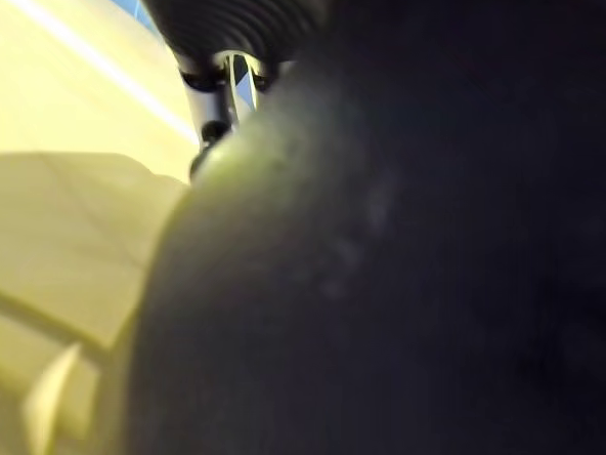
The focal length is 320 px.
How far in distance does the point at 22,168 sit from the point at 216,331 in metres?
0.09

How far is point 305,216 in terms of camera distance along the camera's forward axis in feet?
0.18

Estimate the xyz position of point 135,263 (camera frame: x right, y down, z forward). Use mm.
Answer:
(-60, 13, 116)

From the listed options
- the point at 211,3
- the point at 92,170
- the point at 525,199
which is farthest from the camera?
the point at 92,170

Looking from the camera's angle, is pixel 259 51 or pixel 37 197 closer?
pixel 259 51

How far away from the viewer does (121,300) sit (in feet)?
0.34

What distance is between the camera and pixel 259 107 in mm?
74

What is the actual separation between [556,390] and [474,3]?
63 millimetres

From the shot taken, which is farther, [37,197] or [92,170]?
[92,170]

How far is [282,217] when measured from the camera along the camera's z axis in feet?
0.35

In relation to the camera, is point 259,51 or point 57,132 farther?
point 57,132

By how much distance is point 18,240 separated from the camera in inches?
4.02

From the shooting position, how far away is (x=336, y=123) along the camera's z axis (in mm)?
58

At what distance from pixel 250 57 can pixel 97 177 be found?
0.313ft

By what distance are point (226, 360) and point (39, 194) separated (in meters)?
0.09

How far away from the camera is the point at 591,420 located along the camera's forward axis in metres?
0.06

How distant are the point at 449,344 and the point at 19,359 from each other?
10.7 centimetres

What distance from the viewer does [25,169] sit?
0.12 m

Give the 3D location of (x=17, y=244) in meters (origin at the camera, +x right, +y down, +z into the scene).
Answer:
(-0.088, 0.005, 0.101)

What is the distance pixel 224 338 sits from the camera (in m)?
0.10

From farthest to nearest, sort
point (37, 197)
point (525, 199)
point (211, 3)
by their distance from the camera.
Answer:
point (37, 197) > point (211, 3) > point (525, 199)

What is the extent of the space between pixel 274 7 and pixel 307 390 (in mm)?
83

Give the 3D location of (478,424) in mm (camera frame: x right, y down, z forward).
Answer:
(38, 43, 66)
